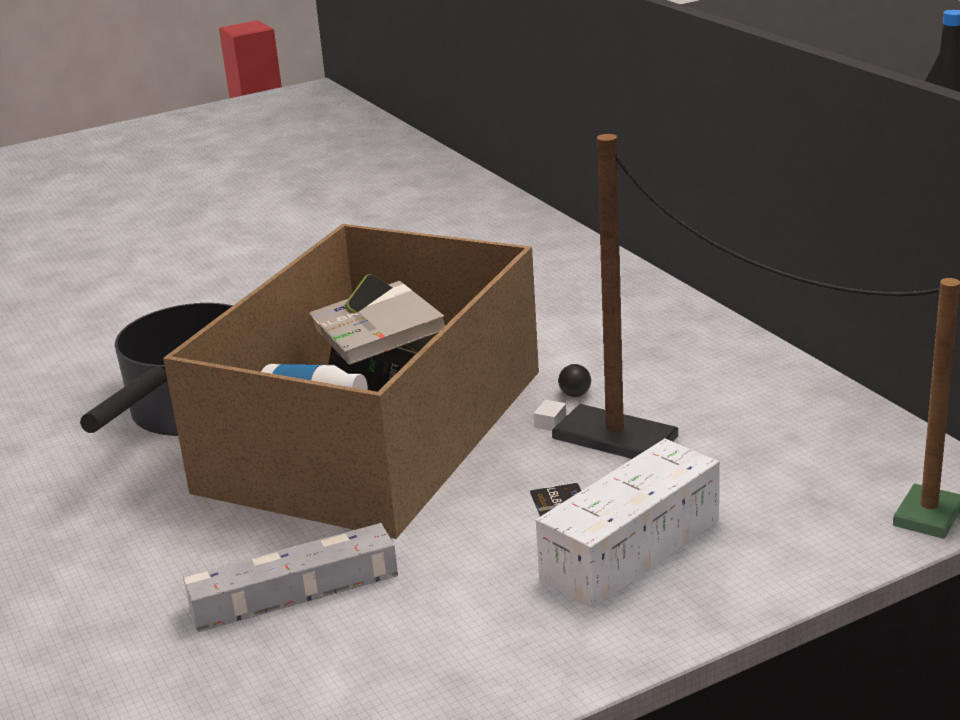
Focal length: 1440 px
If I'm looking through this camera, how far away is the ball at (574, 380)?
~1.70m
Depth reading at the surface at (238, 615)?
~1.38m
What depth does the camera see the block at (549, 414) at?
~1.65m
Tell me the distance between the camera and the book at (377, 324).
~1.61m
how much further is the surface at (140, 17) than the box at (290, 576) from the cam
~2.98m
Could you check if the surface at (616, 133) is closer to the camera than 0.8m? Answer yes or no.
no
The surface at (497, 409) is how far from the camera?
~1.68m
